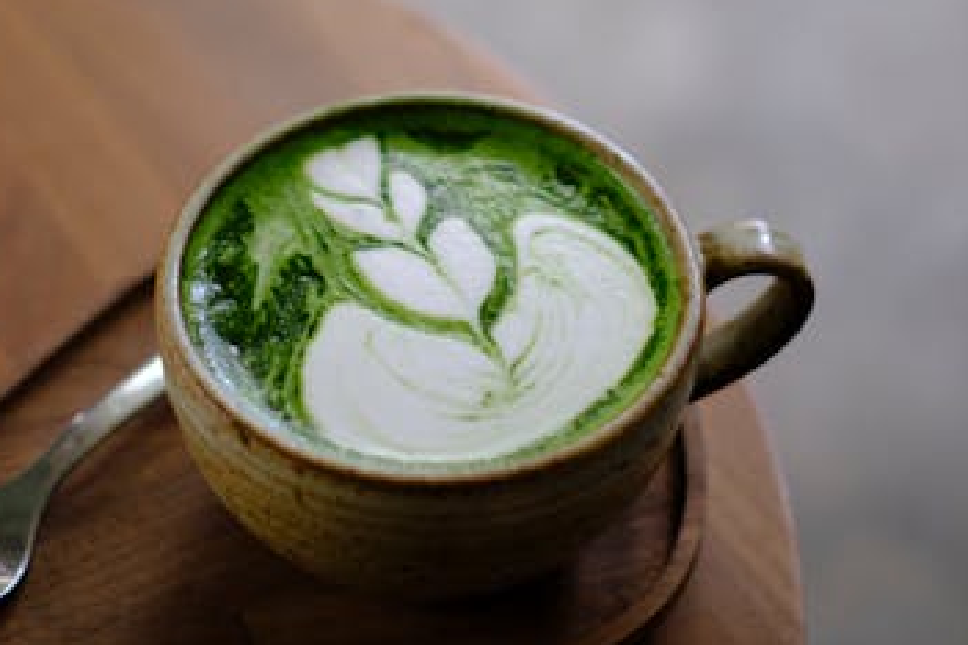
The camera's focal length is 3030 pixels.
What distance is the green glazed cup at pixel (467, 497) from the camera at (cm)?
59 cm
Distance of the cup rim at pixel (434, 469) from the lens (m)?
0.60 m
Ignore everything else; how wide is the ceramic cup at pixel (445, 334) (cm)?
10 cm
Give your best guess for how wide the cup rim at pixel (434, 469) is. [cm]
11 cm
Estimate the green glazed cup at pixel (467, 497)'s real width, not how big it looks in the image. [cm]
10 cm
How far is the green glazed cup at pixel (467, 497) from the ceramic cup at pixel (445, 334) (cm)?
5 cm
